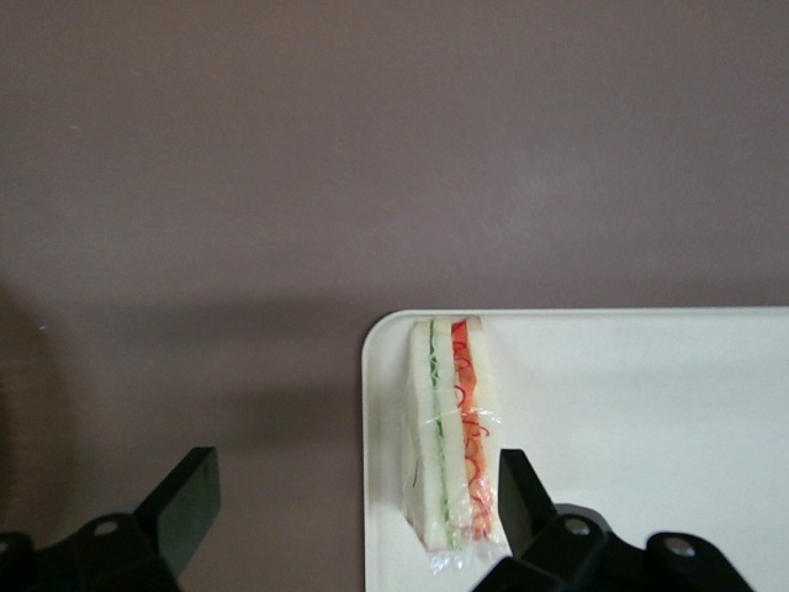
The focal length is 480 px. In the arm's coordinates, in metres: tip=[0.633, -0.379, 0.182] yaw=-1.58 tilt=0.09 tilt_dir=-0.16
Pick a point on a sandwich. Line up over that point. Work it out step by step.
Sandwich: at (451, 431)
Where the gripper would land: (376, 357)
Error right in the image ≈ 0.046 m
Error up in the image ≈ -0.034 m
Image right, in the arm's axes = (cos(yaw), sin(yaw)) = (cos(-1.58), sin(-1.58)) = (-0.009, -1.000)
Image up, in the arm's axes = (-sin(yaw), cos(yaw)) = (1.000, -0.009)
Move = error right × image right + error up × image up = 0.046 × (-0.009, -1.000) + (-0.034) × (1.000, -0.009) = (-0.034, -0.046) m
Goal = tip + move = (0.633, -0.379) + (-0.034, -0.046) = (0.599, -0.425) m
Distance to move = √((-0.034)² + (-0.046)²) = 0.057 m
Lined up before moving (within 0.02 m)? 0.057 ≥ 0.02, so no
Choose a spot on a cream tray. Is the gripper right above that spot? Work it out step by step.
Cream tray: at (640, 418)
Where the gripper would land: (376, 357)
Error right in the image ≈ 0.195 m
Error up in the image ≈ -0.051 m
Image right, in the arm's axes = (cos(yaw), sin(yaw)) = (cos(-1.58), sin(-1.58)) = (-0.009, -1.000)
Image up, in the arm's axes = (-sin(yaw), cos(yaw)) = (1.000, -0.009)
Move = error right × image right + error up × image up = 0.195 × (-0.009, -1.000) + (-0.051) × (1.000, -0.009) = (-0.053, -0.195) m
Goal = tip + move = (0.633, -0.379) + (-0.053, -0.195) = (0.580, -0.574) m
Distance to move = √((-0.053)² + (-0.195)²) = 0.202 m
Lined up (within 0.02 m)? 0.202 ≥ 0.02, so no
